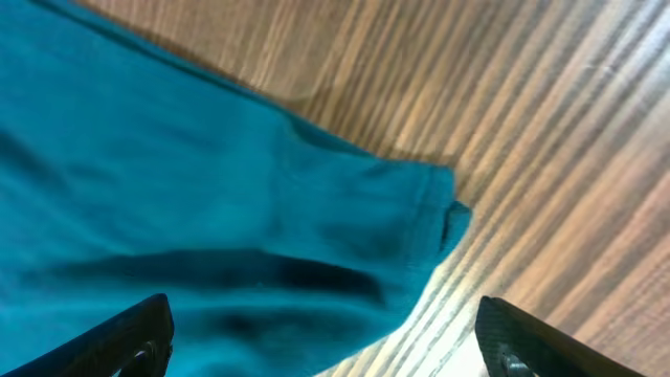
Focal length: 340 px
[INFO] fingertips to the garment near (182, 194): 12 cm
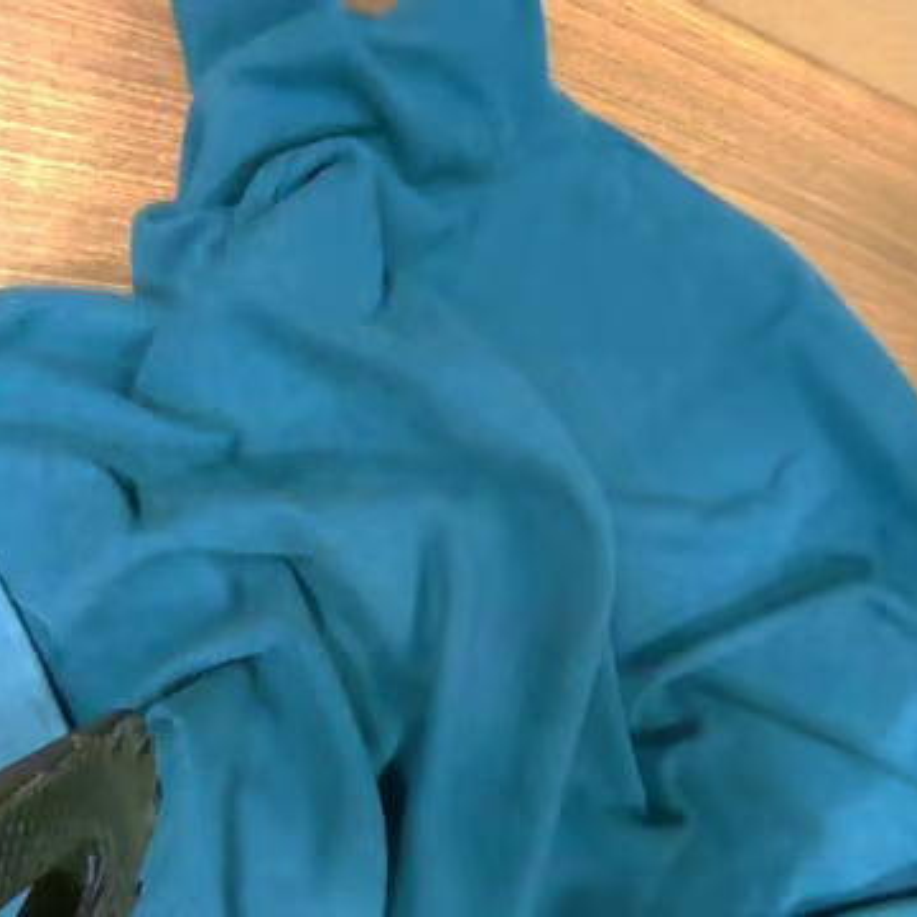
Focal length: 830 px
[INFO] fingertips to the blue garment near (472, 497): 22 cm
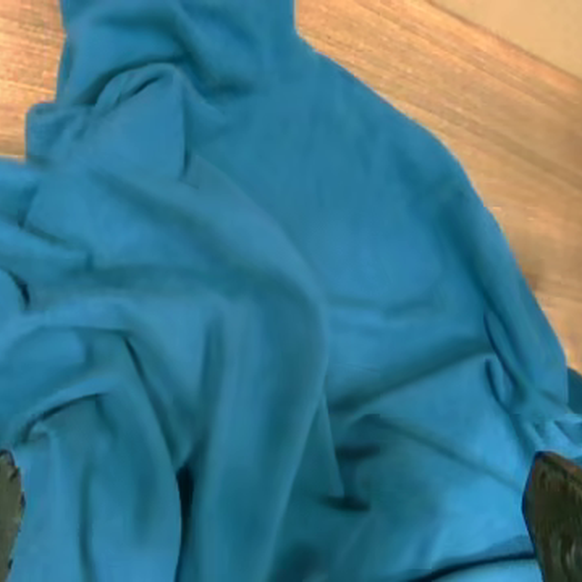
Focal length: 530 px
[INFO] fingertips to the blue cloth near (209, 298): 20 cm
